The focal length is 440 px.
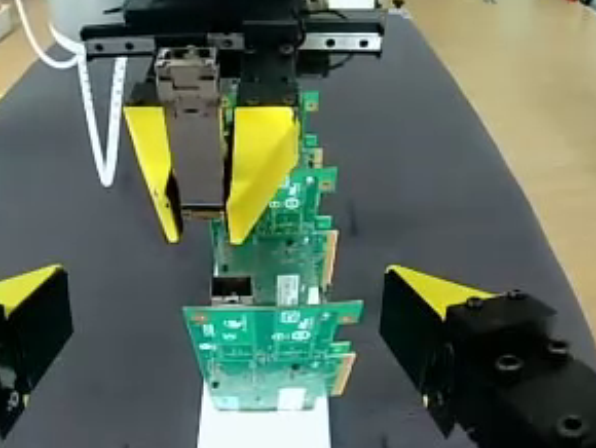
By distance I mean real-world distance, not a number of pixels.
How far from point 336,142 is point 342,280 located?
0.608 feet

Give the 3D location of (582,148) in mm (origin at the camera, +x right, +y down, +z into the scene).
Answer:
(1283, -246, 1626)

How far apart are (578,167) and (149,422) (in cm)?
183.6

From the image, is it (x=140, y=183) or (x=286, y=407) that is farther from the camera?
(x=140, y=183)

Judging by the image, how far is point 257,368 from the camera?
0.619 ft

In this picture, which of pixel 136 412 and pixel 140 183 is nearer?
pixel 136 412

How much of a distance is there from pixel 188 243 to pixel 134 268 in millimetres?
51

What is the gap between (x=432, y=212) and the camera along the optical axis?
394mm

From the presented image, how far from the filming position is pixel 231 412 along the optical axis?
258mm

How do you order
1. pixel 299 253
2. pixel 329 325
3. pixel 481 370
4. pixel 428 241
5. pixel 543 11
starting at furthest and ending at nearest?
pixel 543 11 → pixel 428 241 → pixel 299 253 → pixel 329 325 → pixel 481 370

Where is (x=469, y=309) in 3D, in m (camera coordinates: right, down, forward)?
(0.036, 0.020, 0.087)

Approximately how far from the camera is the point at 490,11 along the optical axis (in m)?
2.779

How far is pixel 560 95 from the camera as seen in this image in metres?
1.935

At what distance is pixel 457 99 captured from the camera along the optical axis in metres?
0.532

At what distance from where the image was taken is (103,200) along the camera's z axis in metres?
0.399

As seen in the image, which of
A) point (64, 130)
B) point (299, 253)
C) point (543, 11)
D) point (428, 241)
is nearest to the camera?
point (299, 253)

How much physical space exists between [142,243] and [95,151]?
146 millimetres

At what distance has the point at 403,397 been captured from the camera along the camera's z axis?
27.2 centimetres

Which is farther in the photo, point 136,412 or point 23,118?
point 23,118

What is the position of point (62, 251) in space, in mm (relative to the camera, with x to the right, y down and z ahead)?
(-206, 34, 349)

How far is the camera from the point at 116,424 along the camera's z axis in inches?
9.75

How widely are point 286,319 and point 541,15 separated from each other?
3653 mm
